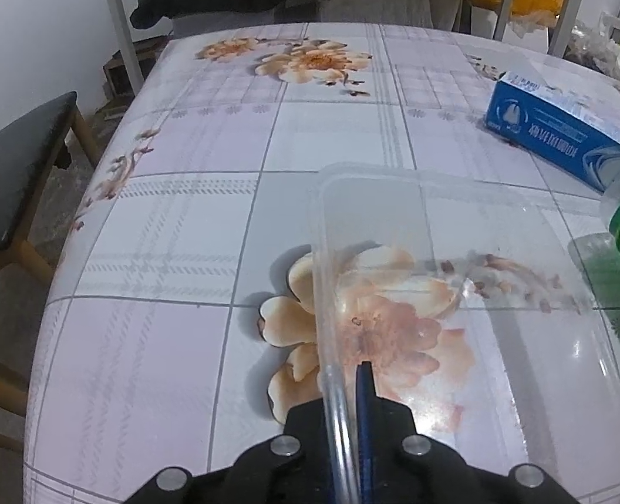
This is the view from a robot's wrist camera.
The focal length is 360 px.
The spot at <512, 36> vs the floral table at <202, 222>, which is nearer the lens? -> The floral table at <202, 222>.
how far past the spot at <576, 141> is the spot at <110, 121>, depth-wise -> ~105 cm.
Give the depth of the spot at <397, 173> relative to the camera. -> ~22 cm.
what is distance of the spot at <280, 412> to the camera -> ~13 cm.
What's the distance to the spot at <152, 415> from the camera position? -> ~13 cm.
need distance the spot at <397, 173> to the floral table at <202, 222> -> ~12 cm.
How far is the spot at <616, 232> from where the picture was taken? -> ~14 cm.
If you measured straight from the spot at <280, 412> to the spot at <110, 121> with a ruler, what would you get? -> ~151 cm.
